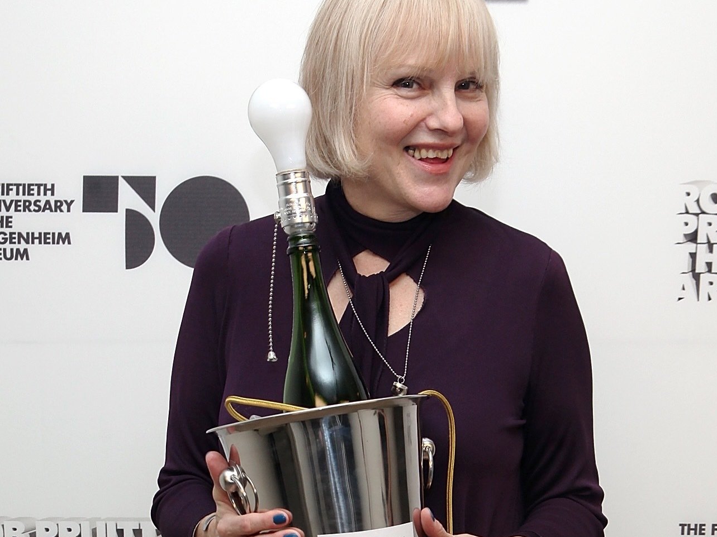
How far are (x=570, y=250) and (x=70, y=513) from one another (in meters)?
1.01

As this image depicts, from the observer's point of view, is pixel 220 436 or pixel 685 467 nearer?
pixel 220 436

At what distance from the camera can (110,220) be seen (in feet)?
4.94

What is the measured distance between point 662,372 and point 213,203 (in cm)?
84

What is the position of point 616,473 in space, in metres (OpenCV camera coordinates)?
(0.46, 0.37, 1.48)

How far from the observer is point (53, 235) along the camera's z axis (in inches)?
59.6

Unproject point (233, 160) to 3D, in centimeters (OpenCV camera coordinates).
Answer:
(-21, -19, 148)

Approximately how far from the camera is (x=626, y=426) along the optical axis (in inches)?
57.8

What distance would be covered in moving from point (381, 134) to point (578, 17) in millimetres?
657

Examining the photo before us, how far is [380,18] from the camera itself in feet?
2.89

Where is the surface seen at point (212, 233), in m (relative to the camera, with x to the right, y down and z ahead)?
(-0.25, -0.06, 1.51)

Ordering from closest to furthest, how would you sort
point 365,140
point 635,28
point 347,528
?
1. point 347,528
2. point 365,140
3. point 635,28

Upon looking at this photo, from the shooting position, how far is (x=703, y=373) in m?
1.44

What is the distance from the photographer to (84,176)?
1497mm

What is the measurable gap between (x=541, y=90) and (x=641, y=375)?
0.53m

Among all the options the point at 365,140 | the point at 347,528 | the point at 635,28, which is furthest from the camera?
the point at 635,28

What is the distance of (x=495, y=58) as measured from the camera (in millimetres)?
936

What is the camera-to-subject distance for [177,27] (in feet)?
4.76

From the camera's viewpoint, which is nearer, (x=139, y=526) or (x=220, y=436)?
(x=220, y=436)

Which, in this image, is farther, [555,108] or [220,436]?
[555,108]

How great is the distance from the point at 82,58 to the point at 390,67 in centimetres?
78

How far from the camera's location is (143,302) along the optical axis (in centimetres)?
152

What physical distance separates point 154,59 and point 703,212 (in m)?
0.98
